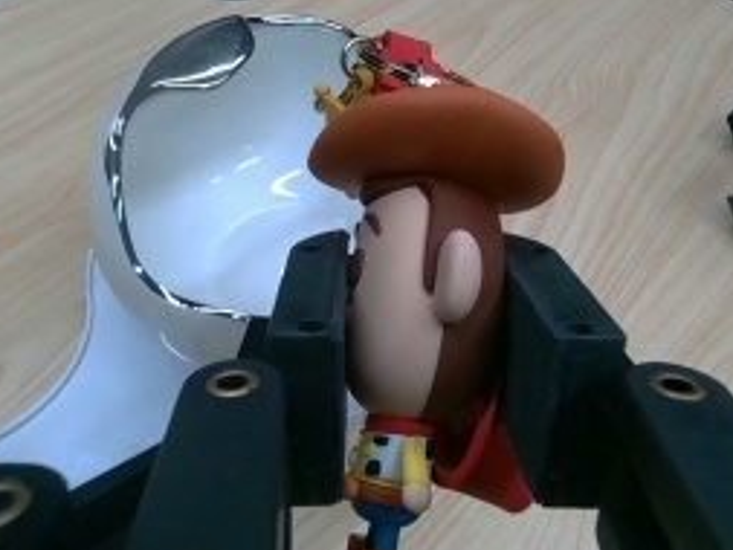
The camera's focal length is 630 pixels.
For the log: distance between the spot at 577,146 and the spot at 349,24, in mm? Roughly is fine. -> 166
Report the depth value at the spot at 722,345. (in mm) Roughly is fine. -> 291
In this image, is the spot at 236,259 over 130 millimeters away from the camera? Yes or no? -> Yes.
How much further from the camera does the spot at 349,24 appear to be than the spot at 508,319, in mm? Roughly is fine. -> 310
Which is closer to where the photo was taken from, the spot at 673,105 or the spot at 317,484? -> spot at 317,484
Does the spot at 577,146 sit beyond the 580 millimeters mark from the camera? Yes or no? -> No.
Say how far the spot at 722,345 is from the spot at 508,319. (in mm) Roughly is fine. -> 246
